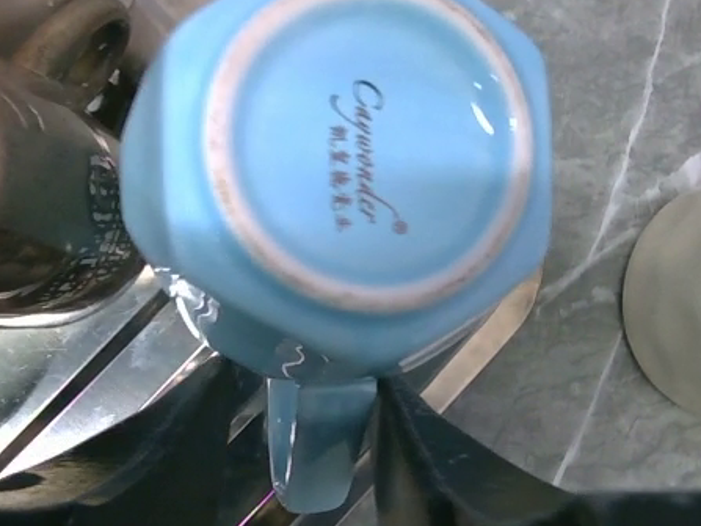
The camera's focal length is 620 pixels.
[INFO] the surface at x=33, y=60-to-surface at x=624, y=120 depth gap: 0.082 meters
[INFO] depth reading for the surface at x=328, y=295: 0.085 meters
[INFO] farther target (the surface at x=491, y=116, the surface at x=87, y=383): The surface at x=87, y=383
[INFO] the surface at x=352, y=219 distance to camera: 0.087 meters
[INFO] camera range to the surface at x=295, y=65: 0.085 meters
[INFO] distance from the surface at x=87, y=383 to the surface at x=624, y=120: 0.200 meters
